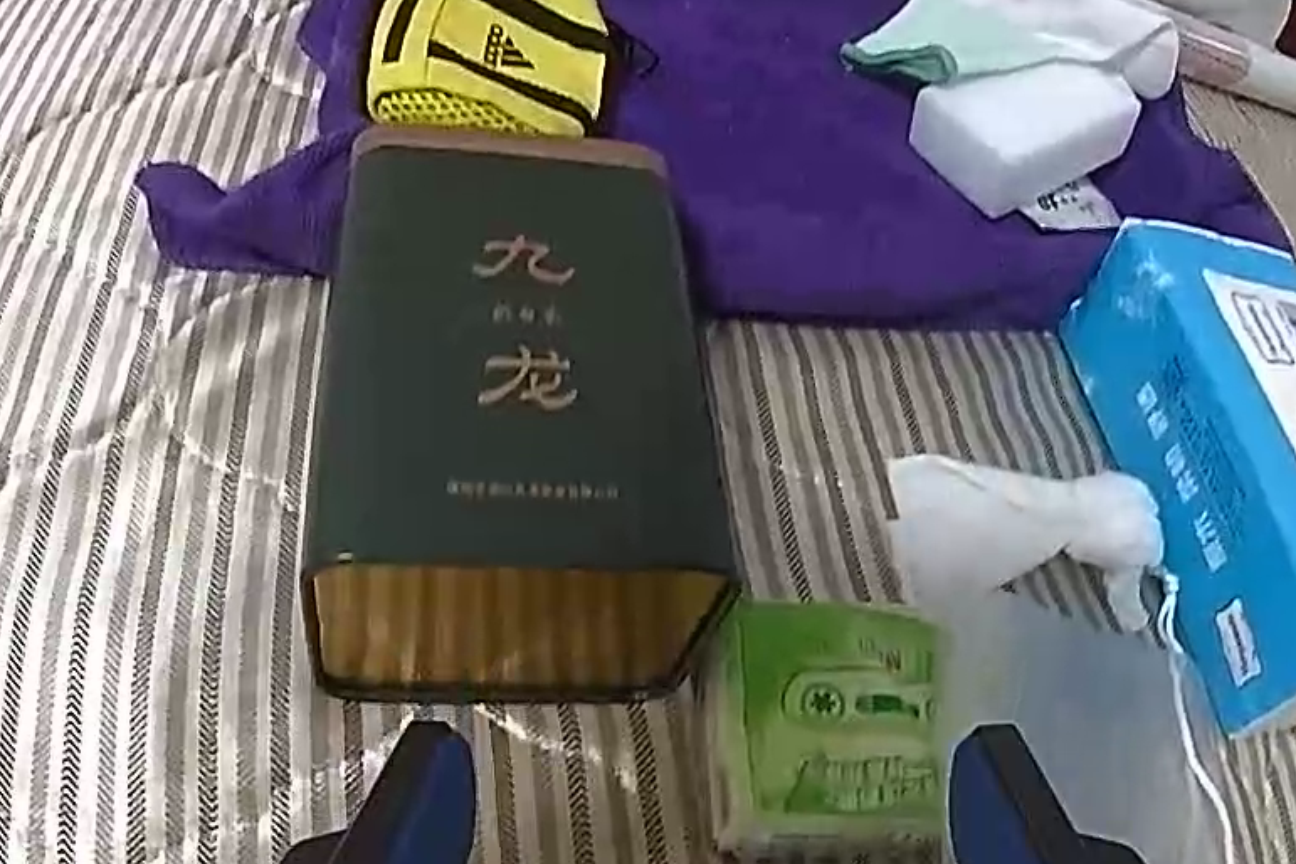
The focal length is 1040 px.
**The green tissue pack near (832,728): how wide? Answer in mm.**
52

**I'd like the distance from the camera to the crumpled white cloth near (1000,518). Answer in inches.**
11.1

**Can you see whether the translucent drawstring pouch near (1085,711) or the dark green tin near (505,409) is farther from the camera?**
translucent drawstring pouch

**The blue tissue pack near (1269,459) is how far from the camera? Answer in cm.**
25.8

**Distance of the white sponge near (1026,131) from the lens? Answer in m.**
0.349

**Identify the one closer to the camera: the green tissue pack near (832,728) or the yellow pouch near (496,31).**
green tissue pack

